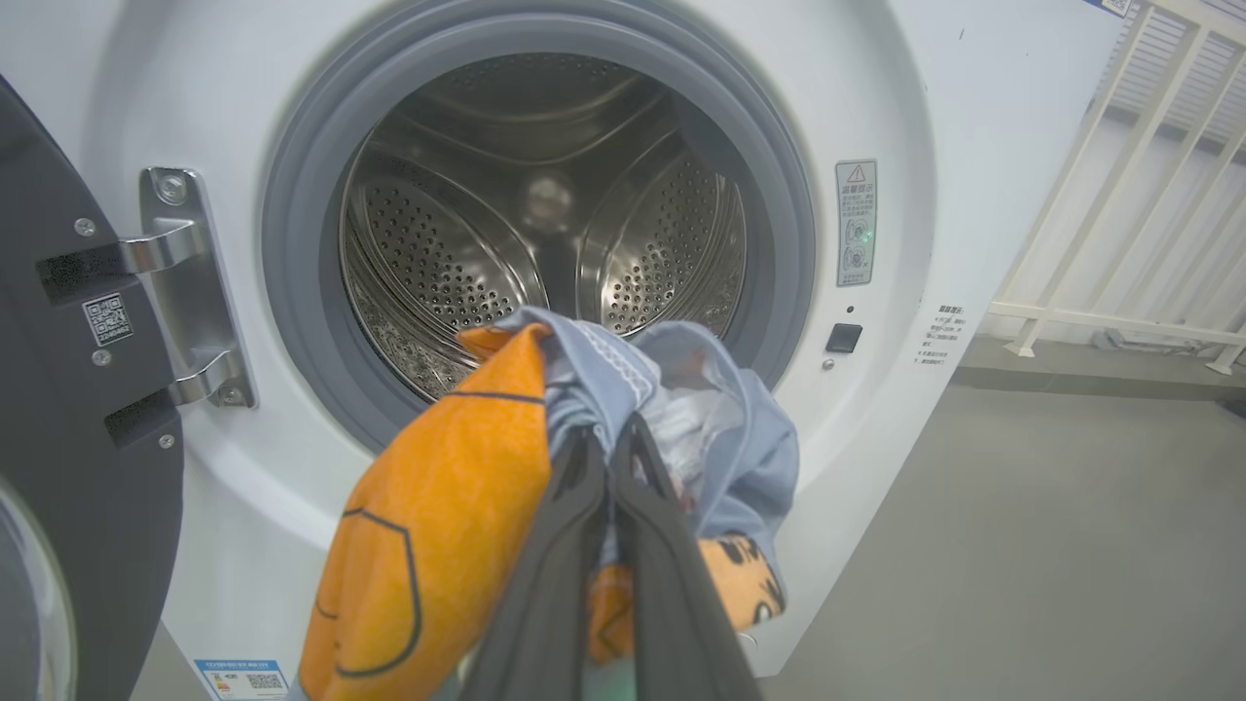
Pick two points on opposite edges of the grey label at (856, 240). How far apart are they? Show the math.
True span ≈ 8.2 cm
Endpoints: (856, 161), (856, 285)
Apparent span = 285 - 161 = 124 px
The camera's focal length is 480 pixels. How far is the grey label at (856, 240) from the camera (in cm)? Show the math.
Depth = focal length · true span / apparent span = 480 · 8.2 / 124 = 31.7 cm
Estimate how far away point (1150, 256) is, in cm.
123.6
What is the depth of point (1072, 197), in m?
1.171
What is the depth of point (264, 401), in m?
0.285
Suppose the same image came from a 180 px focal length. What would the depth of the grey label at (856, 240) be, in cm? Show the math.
Depth = focal length · true span / apparent span = 180 · 8.2 / 124 = 11.9 cm
